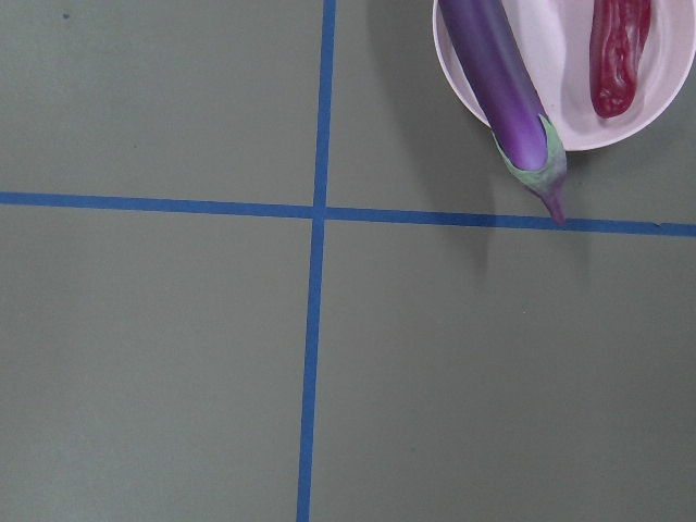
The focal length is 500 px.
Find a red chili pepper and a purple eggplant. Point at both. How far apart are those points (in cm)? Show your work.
Red chili pepper: at (620, 21), depth ≈ 37.0 cm
Purple eggplant: at (482, 37), depth ≈ 34.3 cm
Difference across the image ≈ 11.2 cm
Depth difference = 37.0 - 34.3 = 2.7 cm
Straight-line distance = √(difference across the image² + depth difference²) = √(11.2² + 2.7²) = 11.5 cm
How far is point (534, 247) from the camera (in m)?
0.400
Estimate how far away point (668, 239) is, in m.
0.398
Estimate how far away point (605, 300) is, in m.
0.398
